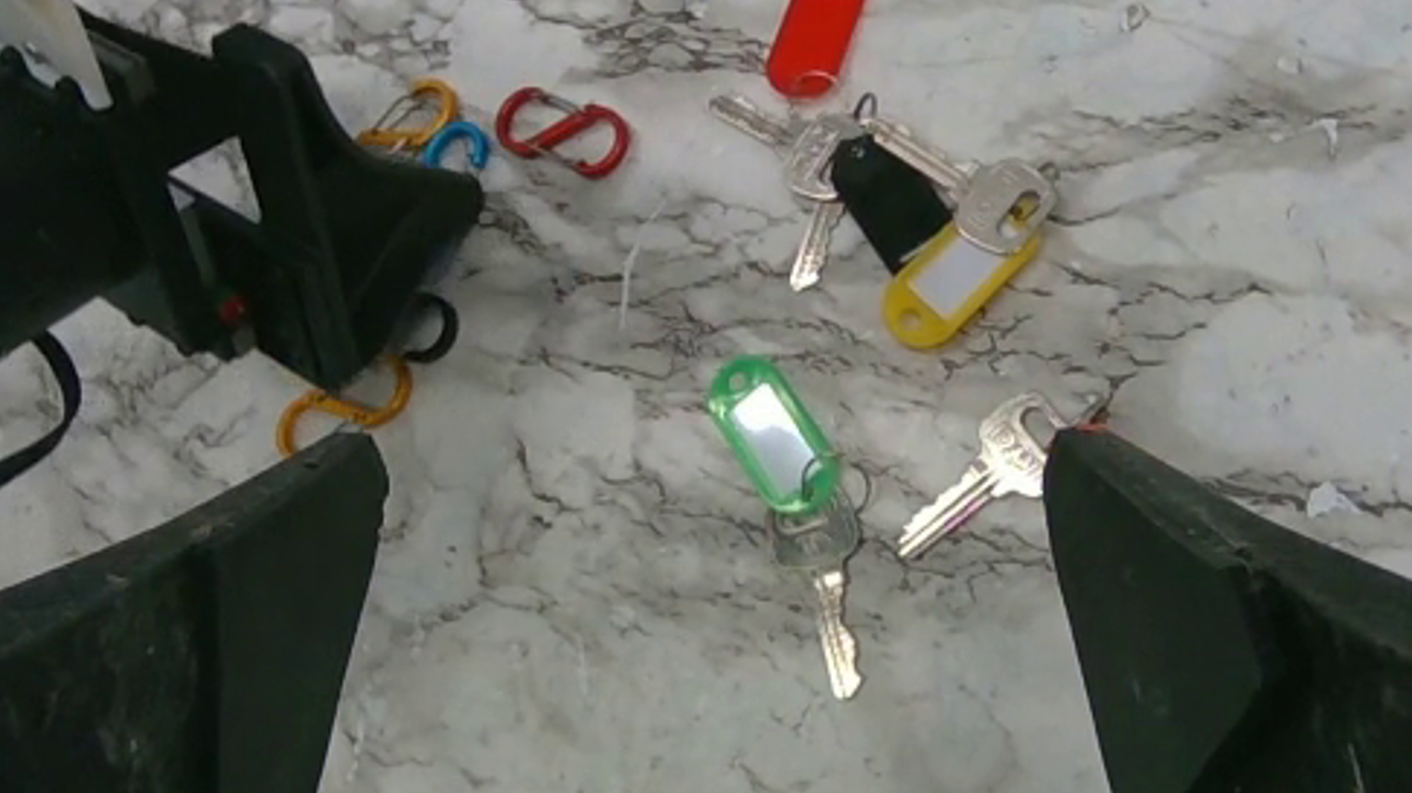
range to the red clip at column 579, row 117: 14 inches.
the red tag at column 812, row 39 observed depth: 13 inches.
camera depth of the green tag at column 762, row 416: 12 inches.
